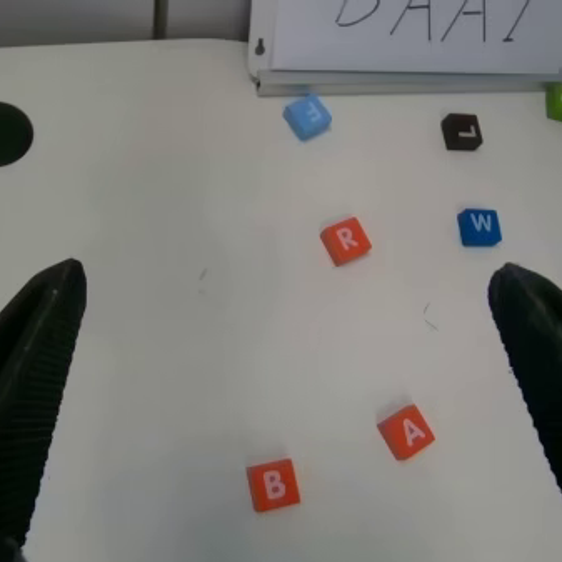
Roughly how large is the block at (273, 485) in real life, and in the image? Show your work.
Real size ≈ 3.1 cm
Opposite edges: (250, 491), (295, 480)
Size in pixels = √((295 - 250)² + (491 - 480)²) = 46 px
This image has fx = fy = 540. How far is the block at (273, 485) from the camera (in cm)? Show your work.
Distance from the camera = focal length × real size / size in pixels = 540 × 3.1 / 46 = 36.4 cm
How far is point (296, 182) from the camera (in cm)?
45.1
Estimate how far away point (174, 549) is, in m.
0.349
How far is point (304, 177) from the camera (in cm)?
45.4
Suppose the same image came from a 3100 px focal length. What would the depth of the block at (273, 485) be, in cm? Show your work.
Distance from the camera = focal length × real size / size in pixels = 3100 × 3.1 / 46 = 208.9 cm
